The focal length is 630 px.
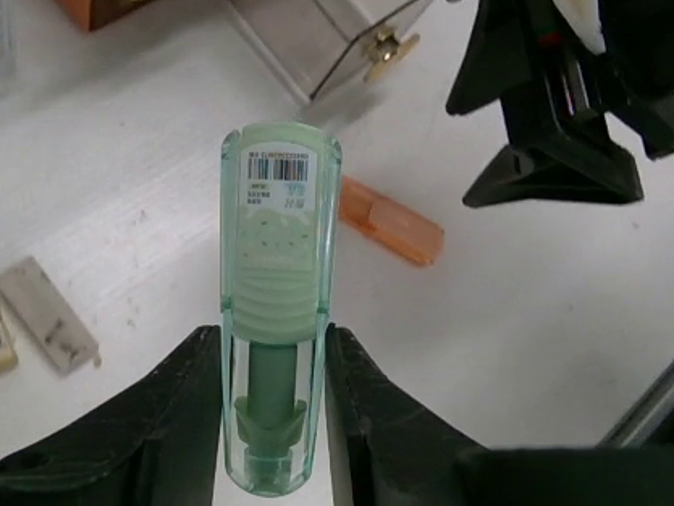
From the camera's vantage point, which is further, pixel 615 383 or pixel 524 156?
pixel 615 383

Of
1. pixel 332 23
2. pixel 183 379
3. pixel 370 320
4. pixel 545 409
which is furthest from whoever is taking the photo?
pixel 545 409

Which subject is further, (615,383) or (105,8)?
(615,383)

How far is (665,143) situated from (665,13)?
0.059 meters

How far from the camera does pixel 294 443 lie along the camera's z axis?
155 millimetres

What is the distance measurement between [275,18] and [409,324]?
0.642 feet

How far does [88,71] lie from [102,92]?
0.047 ft

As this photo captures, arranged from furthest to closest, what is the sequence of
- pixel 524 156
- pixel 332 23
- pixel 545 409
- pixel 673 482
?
pixel 545 409 > pixel 332 23 > pixel 524 156 > pixel 673 482

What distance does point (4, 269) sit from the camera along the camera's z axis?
0.291 m

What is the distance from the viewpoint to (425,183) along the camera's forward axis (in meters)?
0.397

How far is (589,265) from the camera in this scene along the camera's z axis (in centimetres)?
42.6

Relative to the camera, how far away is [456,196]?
40.2cm

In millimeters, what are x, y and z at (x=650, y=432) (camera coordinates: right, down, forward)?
(193, 111, 398)

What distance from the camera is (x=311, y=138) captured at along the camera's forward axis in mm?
137

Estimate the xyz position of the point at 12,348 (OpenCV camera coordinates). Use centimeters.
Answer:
(-14.5, 4.3, 27.2)

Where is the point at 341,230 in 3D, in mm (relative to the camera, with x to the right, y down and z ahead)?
(2, -13, 364)

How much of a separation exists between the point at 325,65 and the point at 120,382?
0.672 feet

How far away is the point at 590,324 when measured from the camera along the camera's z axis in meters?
0.413

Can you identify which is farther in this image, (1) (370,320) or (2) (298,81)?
(2) (298,81)

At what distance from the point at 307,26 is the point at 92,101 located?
4.84 inches

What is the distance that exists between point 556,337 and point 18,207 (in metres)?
0.318

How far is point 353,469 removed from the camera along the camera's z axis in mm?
66

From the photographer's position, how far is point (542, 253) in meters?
0.415
